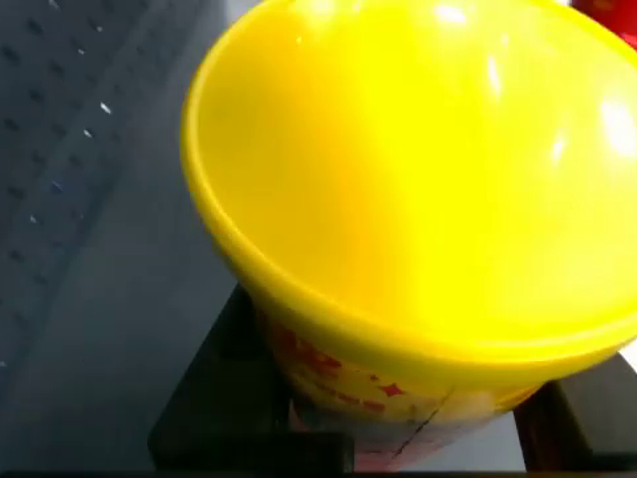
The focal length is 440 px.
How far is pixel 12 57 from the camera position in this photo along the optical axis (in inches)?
9.67

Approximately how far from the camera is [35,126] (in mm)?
262

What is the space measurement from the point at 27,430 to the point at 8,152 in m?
0.146

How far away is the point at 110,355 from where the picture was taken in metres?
0.260

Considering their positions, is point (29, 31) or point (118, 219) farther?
point (118, 219)

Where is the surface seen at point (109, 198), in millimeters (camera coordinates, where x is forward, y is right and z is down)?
(330, -149, -29)

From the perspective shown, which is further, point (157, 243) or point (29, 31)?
point (157, 243)

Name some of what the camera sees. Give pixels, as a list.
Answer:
- can (451,173)

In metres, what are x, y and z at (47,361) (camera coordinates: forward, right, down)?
(0.259, -0.152, 0.069)

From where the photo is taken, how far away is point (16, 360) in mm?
253

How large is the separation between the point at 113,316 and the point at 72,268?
0.156 ft

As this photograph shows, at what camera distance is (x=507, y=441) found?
22.0 centimetres

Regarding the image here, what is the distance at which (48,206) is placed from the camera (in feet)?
0.901

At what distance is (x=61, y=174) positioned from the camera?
28.4cm

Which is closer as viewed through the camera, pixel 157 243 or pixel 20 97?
pixel 20 97

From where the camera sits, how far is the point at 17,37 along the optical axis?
247mm

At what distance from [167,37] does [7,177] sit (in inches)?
9.09

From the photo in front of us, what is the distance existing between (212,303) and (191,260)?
38 mm
